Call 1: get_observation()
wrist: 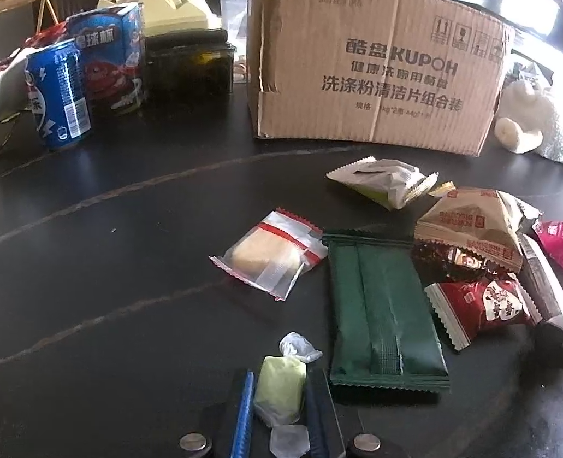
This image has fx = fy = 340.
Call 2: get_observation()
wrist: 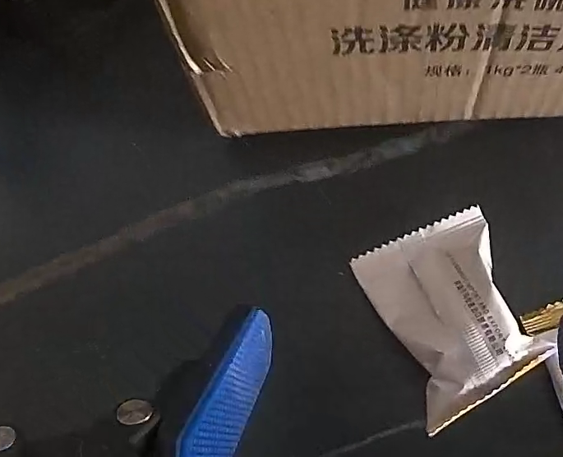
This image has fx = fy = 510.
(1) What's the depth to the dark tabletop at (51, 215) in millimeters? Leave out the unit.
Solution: 217
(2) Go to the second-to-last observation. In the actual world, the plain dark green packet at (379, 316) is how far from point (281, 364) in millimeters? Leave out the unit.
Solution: 50
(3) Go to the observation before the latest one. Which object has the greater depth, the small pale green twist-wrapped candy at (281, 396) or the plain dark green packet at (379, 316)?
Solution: plain dark green packet
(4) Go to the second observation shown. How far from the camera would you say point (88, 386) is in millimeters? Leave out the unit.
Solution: 187
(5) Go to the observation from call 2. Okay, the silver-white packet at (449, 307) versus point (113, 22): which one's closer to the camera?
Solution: silver-white packet at (449, 307)
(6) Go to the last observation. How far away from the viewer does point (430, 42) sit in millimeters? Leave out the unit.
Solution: 145
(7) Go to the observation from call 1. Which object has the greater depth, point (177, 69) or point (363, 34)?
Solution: point (177, 69)
